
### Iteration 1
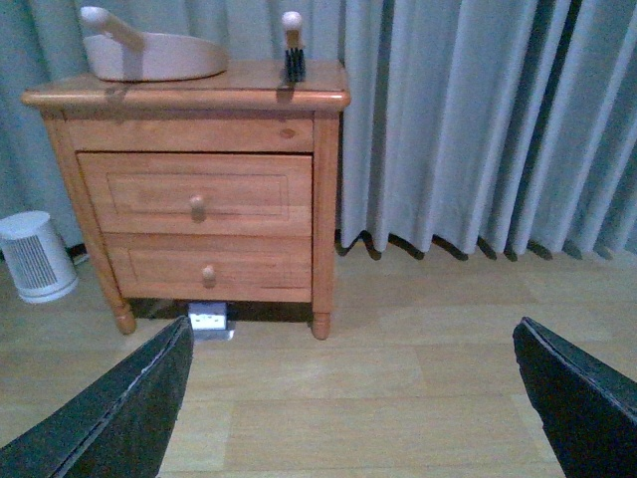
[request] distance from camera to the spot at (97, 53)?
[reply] 0.620 metres
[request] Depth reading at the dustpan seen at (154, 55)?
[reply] 0.608 metres
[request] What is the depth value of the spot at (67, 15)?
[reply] 0.779 metres
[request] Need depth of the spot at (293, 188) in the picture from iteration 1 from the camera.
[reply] 0.668 metres
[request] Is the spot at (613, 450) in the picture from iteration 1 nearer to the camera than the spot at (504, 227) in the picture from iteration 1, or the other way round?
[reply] the spot at (613, 450) in the picture from iteration 1

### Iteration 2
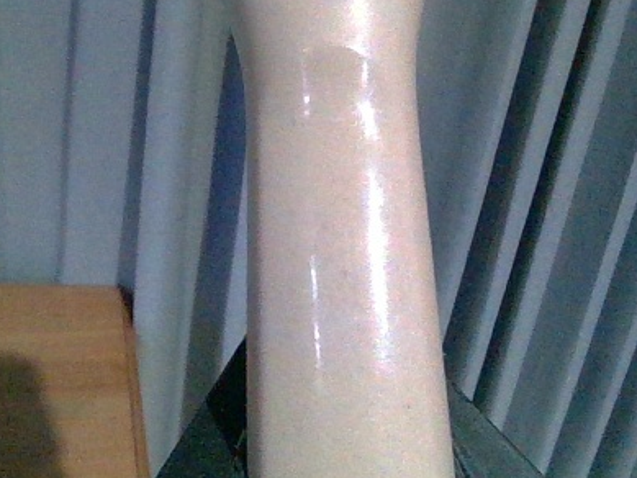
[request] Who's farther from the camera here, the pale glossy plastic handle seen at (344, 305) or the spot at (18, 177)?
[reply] the spot at (18, 177)
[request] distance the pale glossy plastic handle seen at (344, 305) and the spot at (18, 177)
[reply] 0.669 metres
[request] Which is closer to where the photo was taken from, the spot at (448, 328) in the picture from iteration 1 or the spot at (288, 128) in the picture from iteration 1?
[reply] the spot at (288, 128) in the picture from iteration 1
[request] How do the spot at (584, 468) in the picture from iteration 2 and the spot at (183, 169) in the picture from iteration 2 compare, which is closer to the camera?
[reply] the spot at (183, 169) in the picture from iteration 2
